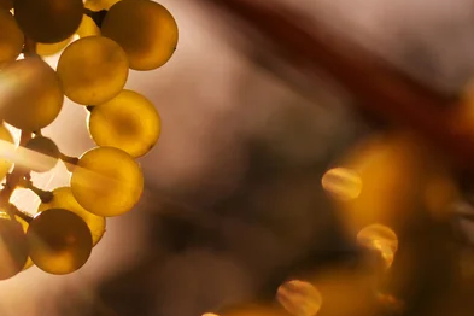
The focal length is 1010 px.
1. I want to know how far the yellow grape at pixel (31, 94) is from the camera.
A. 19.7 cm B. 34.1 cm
A
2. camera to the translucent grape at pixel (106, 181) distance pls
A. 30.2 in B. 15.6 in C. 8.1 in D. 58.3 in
C
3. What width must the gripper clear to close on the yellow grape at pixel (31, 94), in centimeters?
1.4 cm
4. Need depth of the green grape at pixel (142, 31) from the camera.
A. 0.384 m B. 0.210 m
B
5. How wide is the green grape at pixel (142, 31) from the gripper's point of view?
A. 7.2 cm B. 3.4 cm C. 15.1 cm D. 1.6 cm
D
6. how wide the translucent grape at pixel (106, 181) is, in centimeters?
1.5 cm
